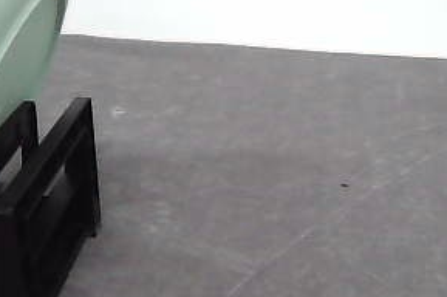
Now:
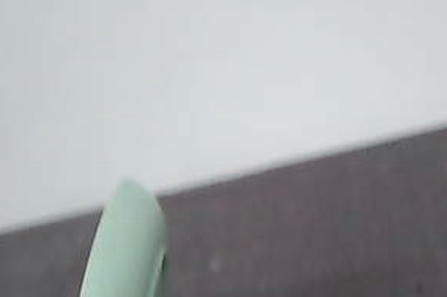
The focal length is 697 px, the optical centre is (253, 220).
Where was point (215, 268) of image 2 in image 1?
[114, 114]
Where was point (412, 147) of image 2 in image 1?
[366, 65]
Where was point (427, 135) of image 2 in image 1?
[384, 59]
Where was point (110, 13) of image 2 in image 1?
out of view
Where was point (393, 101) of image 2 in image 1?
[360, 11]
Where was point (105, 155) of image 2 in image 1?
out of view
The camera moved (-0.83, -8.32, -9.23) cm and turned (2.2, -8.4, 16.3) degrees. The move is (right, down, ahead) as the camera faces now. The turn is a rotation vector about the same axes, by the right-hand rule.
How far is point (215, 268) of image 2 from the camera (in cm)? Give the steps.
Same point in image 1: (114, 114)
Lens distortion: small
With the camera's turn undone = (114, 114) rotated by (-2.2, 8.4, -16.3) degrees = (197, 171)
Parallax in y = 171 − 268 = -97 px
Pixels from centre = 171 − 220 = -49 px
Depth = (focal length × move down − pixels from centre × move ahead) / parallax = (697 × (-8.32) − (-49) × (-9.23)) / (-97) = (-5799.04 − 452.27) / (-97) = -6251.31 / (-97) = 64.4 cm
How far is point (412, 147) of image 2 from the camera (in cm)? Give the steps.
Same point in image 1: (366, 65)
Lens distortion: small
With the camera's turn undone = (366, 65) rotated by (-2.2, 8.4, -16.3) degrees = (425, 48)
Parallax in y = 48 − 147 = -99 px
Pixels from centre = 48 − 220 = -172 px
Depth = (focal length × move down − pixels from centre × move ahead) / parallax = (697 × (-8.32) − (-172) × (-9.23)) / (-99) = (-5799.04 − 1587.56) / (-99) = -7386.6 / (-99) = 74.6 cm
